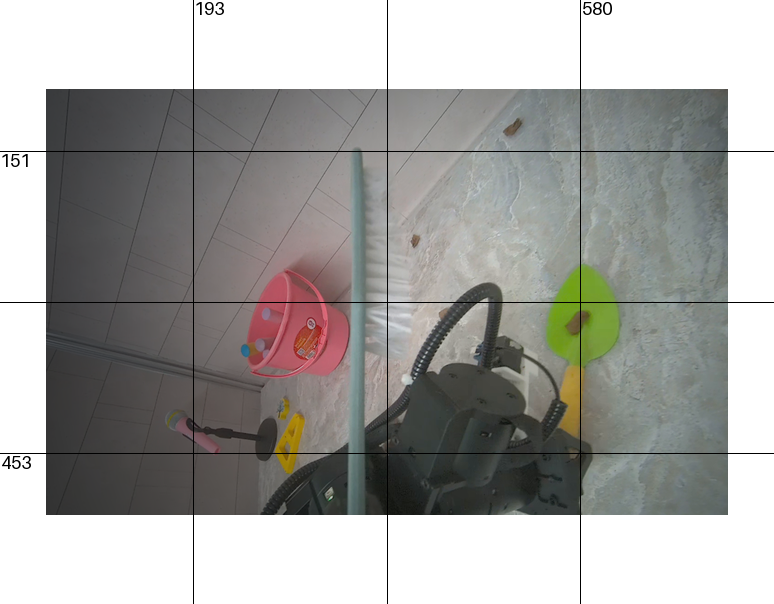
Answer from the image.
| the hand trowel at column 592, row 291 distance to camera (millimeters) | 387 |
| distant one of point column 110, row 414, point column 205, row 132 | point column 110, row 414 |
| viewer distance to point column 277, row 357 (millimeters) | 594 |
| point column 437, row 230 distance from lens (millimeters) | 616 |
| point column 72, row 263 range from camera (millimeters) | 590 |
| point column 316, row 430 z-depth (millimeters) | 681 |
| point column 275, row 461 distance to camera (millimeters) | 772 |
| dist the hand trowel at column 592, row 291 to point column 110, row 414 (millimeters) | 1032 |
